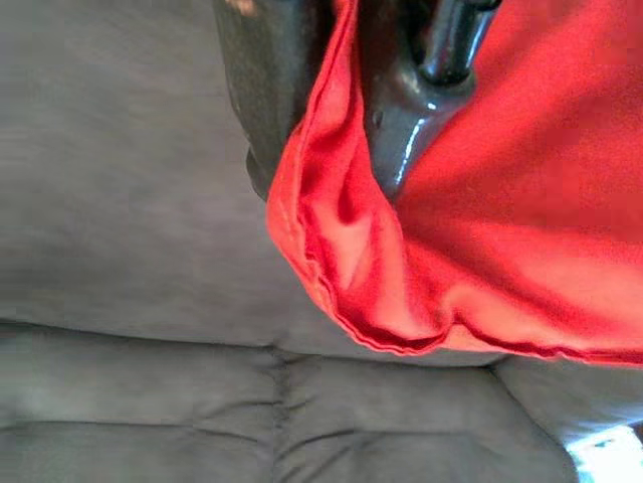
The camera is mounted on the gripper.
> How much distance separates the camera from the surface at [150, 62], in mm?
324 mm
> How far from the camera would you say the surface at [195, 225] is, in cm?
43 cm
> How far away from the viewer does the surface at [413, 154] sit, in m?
0.06 m
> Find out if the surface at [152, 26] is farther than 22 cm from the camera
yes
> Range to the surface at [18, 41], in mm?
294 mm
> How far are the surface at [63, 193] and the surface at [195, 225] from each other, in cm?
13 cm
